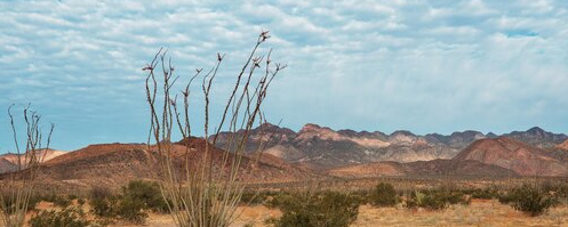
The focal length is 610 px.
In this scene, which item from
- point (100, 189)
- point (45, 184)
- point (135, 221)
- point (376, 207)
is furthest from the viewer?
point (45, 184)

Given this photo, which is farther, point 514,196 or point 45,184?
point 45,184

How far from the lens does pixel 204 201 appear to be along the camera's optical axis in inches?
355

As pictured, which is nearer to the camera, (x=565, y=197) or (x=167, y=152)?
(x=167, y=152)

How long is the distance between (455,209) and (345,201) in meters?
14.5

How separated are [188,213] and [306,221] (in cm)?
859

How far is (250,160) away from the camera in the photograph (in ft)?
31.1

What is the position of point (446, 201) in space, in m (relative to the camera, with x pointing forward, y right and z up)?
(38.28, 10.30, -5.59)

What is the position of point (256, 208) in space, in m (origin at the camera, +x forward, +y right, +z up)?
(38.87, -1.75, -6.07)

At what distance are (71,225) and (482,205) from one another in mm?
31536

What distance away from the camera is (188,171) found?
8.85m

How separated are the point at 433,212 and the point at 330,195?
12021mm

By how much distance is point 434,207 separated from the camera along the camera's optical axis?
33.9 meters

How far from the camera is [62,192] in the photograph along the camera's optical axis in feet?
219

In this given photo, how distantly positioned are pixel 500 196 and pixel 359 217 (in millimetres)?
16770

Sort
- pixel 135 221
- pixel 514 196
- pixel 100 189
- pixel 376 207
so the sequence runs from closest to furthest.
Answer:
pixel 135 221 → pixel 514 196 → pixel 376 207 → pixel 100 189

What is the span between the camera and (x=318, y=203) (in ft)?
61.4

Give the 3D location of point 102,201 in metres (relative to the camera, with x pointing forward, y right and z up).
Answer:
(27.47, -8.15, -3.95)

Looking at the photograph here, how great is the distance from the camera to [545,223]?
81.2 ft

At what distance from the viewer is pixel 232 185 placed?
9261 millimetres

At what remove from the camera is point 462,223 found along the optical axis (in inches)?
1009

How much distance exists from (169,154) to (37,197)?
116 ft

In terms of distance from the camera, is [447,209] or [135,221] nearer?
[135,221]
